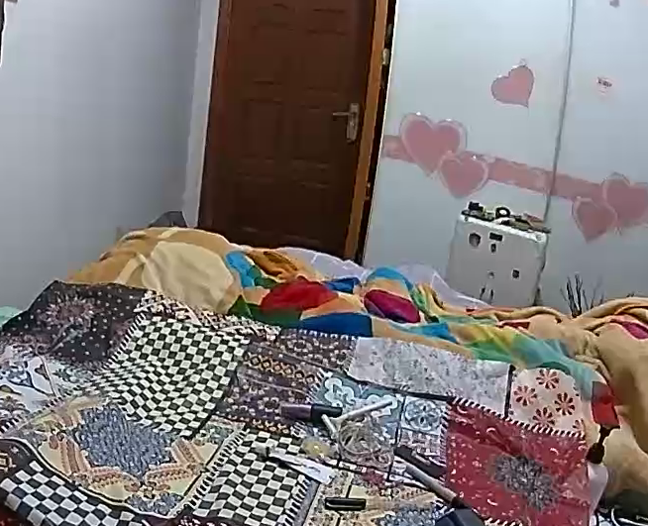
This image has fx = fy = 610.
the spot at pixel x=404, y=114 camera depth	2.52 meters
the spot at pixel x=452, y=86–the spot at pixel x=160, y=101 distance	1.36 meters
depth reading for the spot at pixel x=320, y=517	0.62 meters
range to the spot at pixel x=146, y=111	2.67 meters
